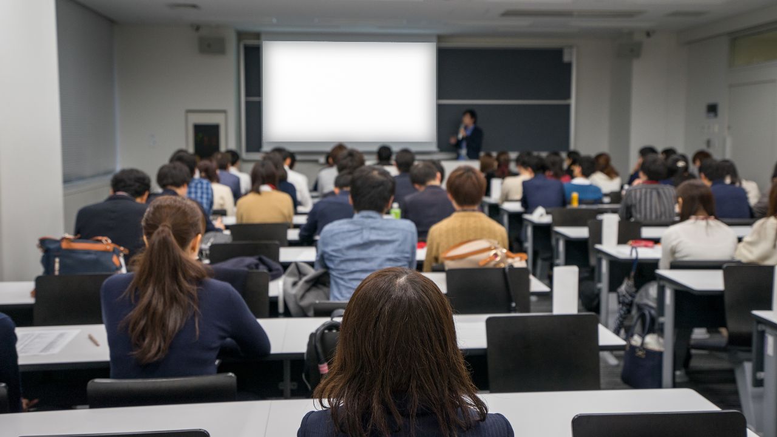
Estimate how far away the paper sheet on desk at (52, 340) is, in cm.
266.0
